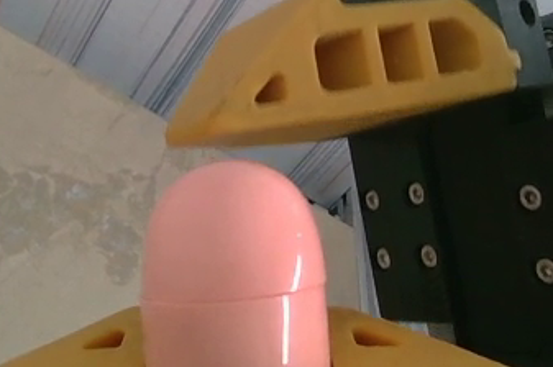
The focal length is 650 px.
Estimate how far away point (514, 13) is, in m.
0.13
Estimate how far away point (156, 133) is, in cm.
65.3
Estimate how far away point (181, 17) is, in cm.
69.5
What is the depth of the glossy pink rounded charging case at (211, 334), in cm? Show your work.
Real size ≈ 2.1 cm
Endpoints: (145, 339), (327, 327)
Apparent size = √((327 - 145)² + (339 - 327)²) = 182 px
Distance = focal length · real size / apparent size = 650 · 2.1 / 182 = 7.5 cm
